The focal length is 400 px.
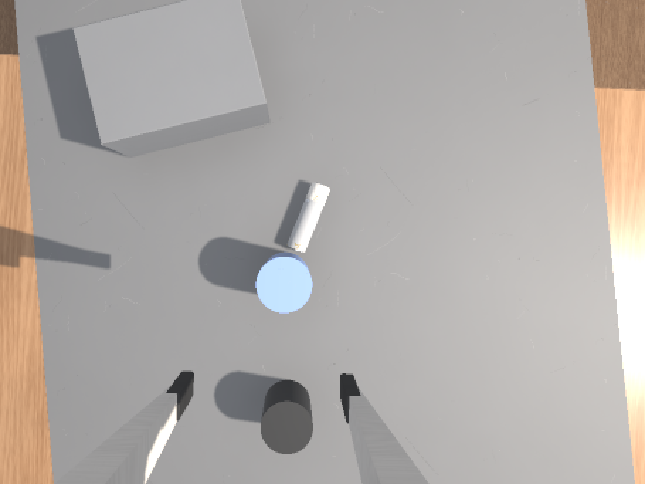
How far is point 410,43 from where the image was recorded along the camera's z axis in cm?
30.2

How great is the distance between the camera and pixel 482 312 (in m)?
0.314

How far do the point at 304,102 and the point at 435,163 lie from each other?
0.109m

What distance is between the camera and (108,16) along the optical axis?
28.3 centimetres

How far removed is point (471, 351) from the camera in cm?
31.4

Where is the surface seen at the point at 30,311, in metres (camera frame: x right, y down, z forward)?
(-0.217, 0.051, 0.287)

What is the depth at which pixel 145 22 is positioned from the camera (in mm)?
239

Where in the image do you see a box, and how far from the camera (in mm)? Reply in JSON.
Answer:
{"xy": [172, 74], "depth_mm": 241}

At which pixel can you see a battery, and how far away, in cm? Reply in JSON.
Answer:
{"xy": [308, 217], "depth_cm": 28.6}

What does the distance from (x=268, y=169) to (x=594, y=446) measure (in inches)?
12.50

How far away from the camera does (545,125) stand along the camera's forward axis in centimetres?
31.2

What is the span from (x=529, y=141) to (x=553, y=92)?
0.041 metres

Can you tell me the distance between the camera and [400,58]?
0.302m

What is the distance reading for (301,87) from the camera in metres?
0.297

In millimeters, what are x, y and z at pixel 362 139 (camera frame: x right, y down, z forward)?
(29, -77, 302)

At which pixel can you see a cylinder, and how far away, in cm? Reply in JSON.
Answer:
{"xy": [284, 283], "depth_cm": 25.5}
